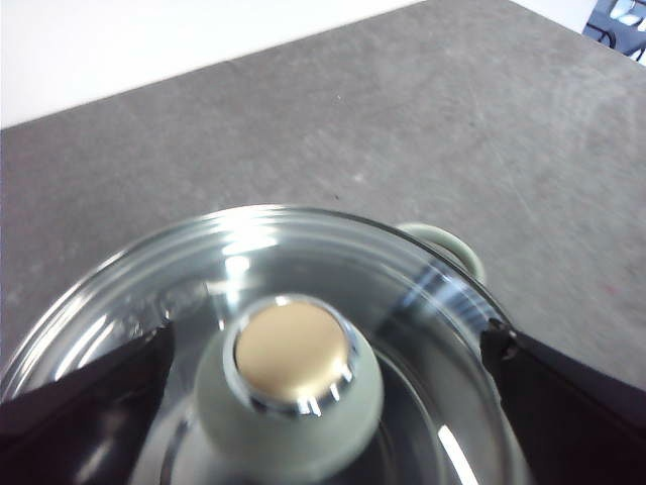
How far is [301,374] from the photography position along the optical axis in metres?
0.151

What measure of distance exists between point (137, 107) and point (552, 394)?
560 mm

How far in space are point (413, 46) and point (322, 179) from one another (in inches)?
13.07

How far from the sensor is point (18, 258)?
0.403m

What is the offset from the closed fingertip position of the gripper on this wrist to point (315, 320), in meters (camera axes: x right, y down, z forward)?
(-0.005, 0.001, 0.031)

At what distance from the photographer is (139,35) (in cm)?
54.2

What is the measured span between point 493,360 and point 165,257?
177 millimetres

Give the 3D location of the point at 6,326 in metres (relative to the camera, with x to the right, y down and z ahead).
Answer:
(-0.256, 0.066, 0.362)

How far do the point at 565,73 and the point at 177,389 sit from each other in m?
0.685

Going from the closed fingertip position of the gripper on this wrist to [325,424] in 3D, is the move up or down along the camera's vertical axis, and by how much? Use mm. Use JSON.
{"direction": "down", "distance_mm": 36}

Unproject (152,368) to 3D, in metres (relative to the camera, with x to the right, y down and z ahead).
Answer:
(-0.044, 0.031, 0.114)

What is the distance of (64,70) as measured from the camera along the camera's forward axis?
0.514m

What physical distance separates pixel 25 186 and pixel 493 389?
0.465 metres

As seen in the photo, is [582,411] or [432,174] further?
[432,174]

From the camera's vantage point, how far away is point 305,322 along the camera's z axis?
0.535 feet

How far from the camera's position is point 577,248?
45.7cm

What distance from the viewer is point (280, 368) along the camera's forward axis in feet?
0.500

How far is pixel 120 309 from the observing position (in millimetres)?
230

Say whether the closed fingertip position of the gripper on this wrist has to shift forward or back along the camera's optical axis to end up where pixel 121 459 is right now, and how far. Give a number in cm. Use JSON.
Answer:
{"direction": "back", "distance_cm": 3.0}

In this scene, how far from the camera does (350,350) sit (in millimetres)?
160

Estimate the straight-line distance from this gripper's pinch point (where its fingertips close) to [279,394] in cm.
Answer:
3.1

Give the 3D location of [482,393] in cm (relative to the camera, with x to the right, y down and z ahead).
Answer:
(7.8, 7.7, 23.4)

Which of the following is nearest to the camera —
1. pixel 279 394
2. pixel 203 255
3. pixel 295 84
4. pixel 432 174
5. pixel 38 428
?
pixel 38 428

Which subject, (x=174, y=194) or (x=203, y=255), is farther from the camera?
(x=174, y=194)

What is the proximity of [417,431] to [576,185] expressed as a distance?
0.376m

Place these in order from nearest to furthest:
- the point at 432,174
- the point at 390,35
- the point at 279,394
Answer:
the point at 279,394
the point at 432,174
the point at 390,35

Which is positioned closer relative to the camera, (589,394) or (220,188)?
(589,394)
